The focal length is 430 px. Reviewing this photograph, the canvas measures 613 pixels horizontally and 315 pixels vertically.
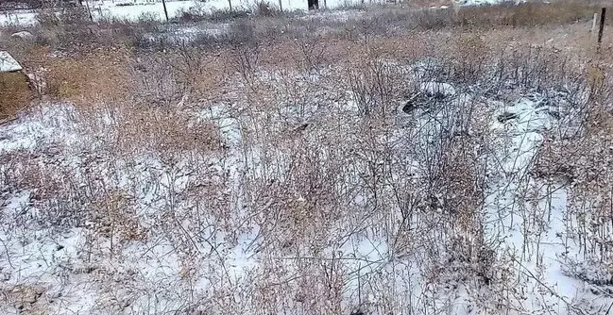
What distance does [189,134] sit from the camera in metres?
5.27

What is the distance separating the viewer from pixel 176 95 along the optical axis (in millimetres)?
6954

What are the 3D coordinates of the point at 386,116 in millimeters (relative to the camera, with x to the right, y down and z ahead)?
(1041, -530, 5368)

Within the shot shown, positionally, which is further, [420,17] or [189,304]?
[420,17]

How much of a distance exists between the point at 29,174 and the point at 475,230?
14.3 feet

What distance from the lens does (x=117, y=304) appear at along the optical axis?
3123 mm

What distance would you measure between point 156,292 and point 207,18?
14313 mm

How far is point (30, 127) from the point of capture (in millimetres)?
6267

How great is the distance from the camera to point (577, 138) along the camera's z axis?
442 cm

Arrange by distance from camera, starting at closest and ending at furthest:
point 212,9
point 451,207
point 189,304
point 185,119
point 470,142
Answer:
point 189,304, point 451,207, point 470,142, point 185,119, point 212,9

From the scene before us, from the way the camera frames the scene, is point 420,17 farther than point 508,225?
Yes

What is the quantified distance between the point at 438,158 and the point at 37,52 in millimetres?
9486

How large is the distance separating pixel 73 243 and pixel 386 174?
2.74 metres

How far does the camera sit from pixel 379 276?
304 centimetres

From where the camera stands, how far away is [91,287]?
131 inches

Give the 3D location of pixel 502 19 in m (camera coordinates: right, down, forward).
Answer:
(5.95, -4.20, 12.11)

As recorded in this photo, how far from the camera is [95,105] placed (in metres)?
6.46

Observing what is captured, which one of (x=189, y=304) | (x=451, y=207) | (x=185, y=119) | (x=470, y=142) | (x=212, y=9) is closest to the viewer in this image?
(x=189, y=304)

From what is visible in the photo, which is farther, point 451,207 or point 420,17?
point 420,17

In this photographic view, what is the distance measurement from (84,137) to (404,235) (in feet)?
14.1

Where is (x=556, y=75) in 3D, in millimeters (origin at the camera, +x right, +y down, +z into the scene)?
(4175, -1353, 6604)

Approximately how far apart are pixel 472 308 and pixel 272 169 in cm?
244

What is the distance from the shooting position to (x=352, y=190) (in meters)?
3.97
